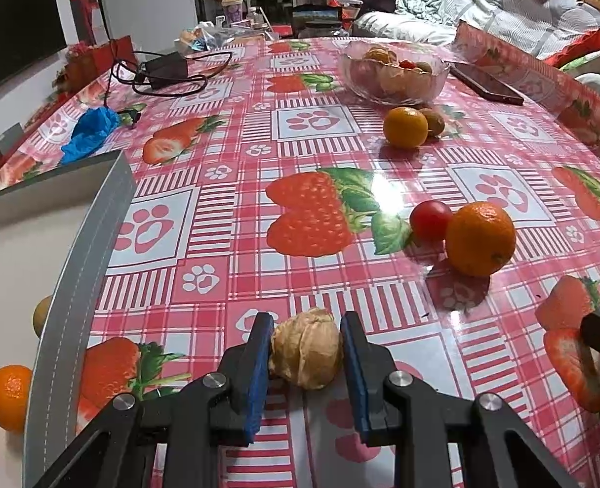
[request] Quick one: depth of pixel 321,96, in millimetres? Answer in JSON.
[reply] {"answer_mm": 305}
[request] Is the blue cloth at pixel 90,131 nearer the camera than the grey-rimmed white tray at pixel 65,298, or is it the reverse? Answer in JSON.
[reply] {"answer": "grey-rimmed white tray"}
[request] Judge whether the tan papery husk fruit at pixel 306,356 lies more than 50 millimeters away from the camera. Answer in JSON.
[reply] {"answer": true}
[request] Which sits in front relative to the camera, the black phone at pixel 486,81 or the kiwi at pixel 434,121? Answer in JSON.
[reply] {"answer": "kiwi"}
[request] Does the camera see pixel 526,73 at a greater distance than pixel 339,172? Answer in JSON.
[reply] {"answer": true}
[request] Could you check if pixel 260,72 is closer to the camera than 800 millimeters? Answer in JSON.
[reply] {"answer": true}
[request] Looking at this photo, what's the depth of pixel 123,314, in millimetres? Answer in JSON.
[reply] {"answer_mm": 136}
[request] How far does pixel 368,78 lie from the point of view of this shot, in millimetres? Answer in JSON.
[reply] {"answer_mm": 261}
